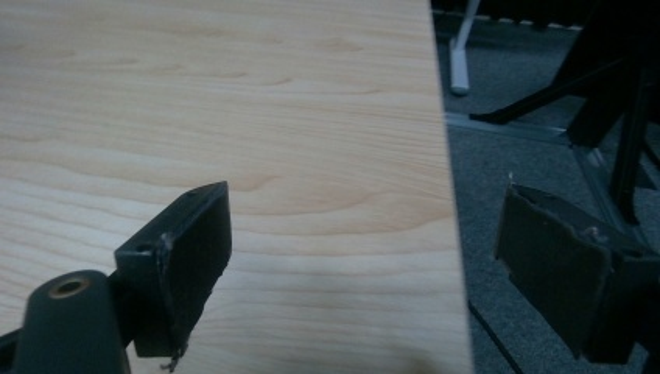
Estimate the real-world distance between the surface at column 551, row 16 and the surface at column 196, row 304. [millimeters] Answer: 2281
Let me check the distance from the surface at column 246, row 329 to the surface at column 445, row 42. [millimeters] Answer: 1794
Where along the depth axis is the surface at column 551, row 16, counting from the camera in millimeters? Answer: 1776
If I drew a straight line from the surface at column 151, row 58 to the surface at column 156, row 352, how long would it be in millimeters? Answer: 252
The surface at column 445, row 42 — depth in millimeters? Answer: 1639
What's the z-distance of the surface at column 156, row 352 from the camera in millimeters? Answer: 68
